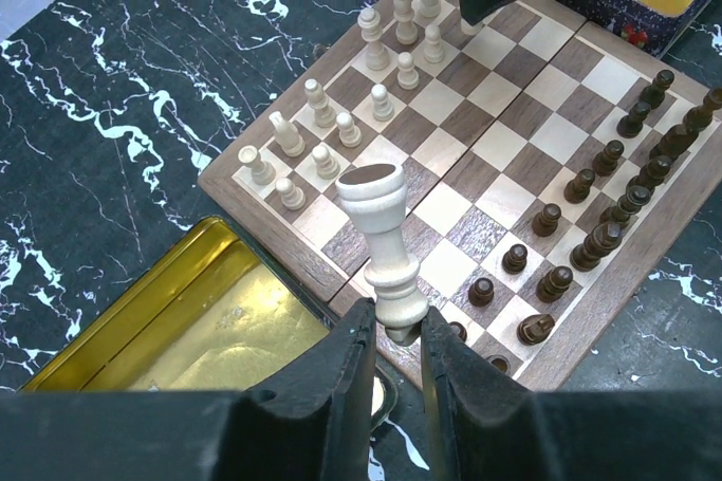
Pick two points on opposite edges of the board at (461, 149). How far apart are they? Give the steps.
True span ≈ 28.1 cm
Edges: (332, 49), (636, 285)
Span in the image = √((636 - 332)² + (285 - 49)²) = 385 px
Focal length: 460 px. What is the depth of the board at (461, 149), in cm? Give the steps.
Depth = focal length × true span / span in the image = 460 × 28.1 / 385 = 33.6 cm
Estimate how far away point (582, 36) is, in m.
0.34
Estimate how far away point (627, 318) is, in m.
0.30
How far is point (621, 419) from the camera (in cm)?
3.2
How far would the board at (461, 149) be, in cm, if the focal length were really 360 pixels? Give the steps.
Depth = focal length × true span / span in the image = 360 × 28.1 / 385 = 26.3 cm
